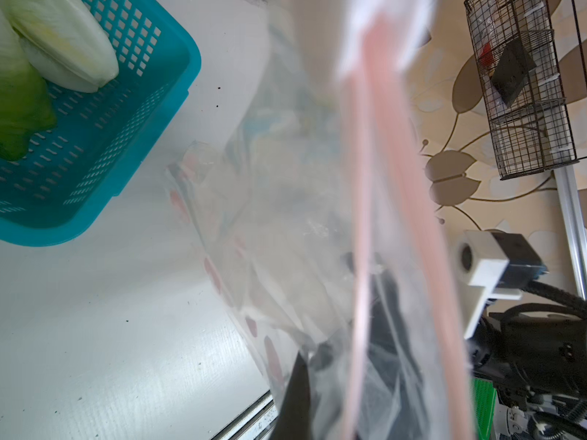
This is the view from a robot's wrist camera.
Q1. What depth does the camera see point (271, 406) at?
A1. Estimated at 423 mm.

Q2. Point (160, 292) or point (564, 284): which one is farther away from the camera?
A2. I'd go with point (564, 284).

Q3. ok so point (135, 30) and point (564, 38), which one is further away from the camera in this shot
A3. Point (564, 38) is farther.

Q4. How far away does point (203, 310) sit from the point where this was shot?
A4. That's 378 mm.

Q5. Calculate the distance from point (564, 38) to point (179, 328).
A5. My estimate is 889 mm.

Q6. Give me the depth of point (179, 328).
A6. It's about 356 mm away.

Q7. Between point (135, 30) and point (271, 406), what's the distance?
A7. Roughly 543 mm.

